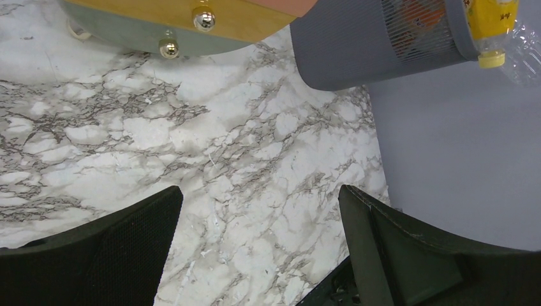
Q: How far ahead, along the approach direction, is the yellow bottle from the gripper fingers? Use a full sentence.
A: Ignoring sideways offset, the yellow bottle is ahead of the fingertips along the approach axis by 29.5cm.
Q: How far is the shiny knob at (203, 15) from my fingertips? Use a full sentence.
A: The gap between the jaw tips and the shiny knob at (203, 15) is about 20.0cm.
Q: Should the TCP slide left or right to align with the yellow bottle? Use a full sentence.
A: Horizontally, the yellow bottle is offset from the gripper to the right.
